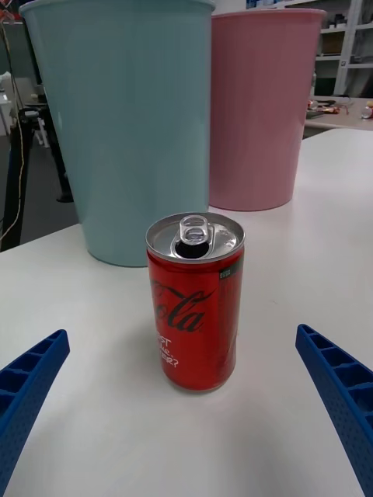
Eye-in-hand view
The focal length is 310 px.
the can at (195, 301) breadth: 49 millimetres
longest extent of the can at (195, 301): 111 millimetres
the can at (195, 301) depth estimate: 153 millimetres
